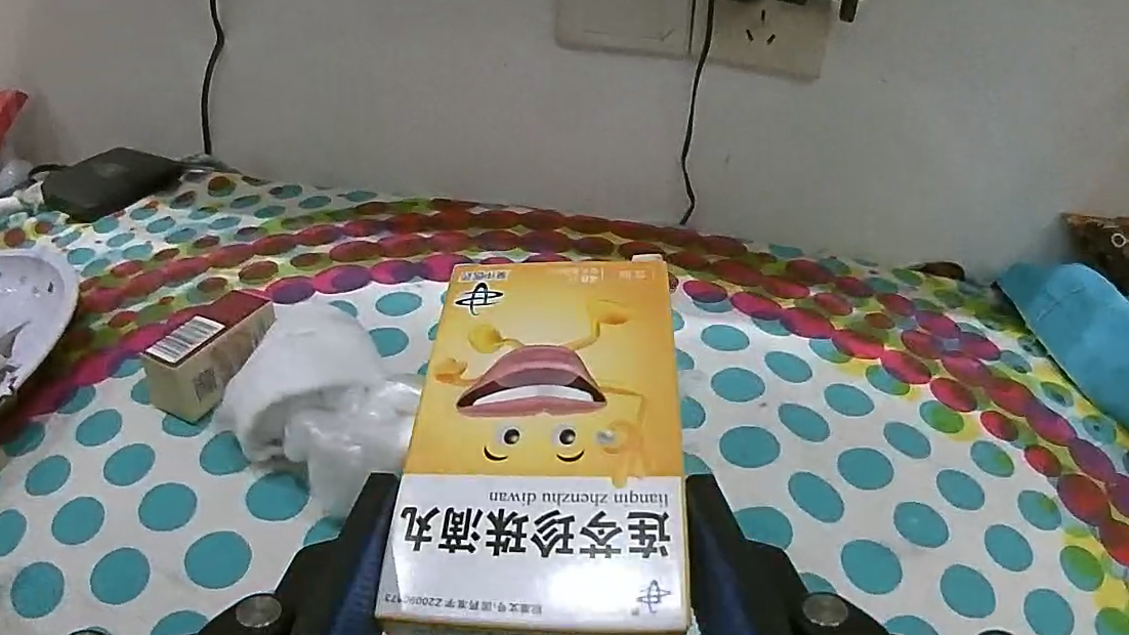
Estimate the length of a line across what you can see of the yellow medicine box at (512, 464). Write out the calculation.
Actual span: about 5.0 cm
Endpoints: (402, 464), (682, 464)
Span in pixels = 682 - 402 = 280 px
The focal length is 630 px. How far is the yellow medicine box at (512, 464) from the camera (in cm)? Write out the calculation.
Distance from the camera = focal length * actual span / span in pixels = 630 * 5.0 / 280 = 11.2 cm
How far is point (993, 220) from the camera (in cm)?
36.0
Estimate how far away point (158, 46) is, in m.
0.445
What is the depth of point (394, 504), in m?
0.106
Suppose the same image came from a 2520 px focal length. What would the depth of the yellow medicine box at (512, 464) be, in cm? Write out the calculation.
Distance from the camera = focal length * actual span / span in pixels = 2520 * 5.0 / 280 = 45.0 cm
